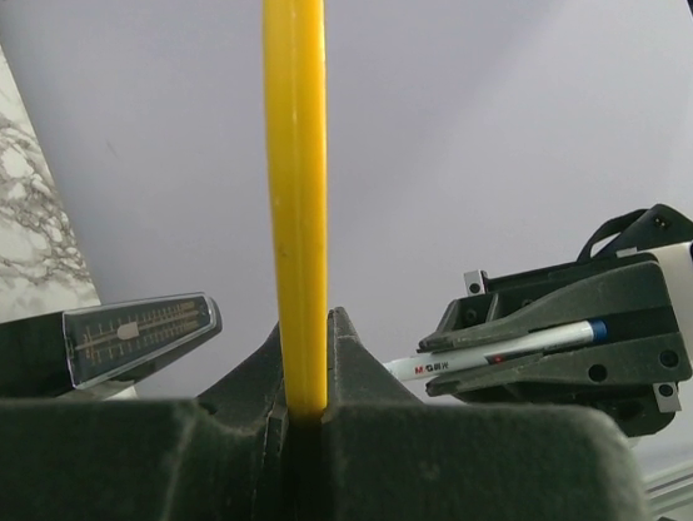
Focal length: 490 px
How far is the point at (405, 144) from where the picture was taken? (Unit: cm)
73.3
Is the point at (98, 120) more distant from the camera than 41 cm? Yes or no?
Yes
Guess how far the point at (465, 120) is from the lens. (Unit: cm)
73.2
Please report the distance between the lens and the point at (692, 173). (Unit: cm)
74.6
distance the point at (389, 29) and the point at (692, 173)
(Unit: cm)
51.1
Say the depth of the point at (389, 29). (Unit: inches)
28.4
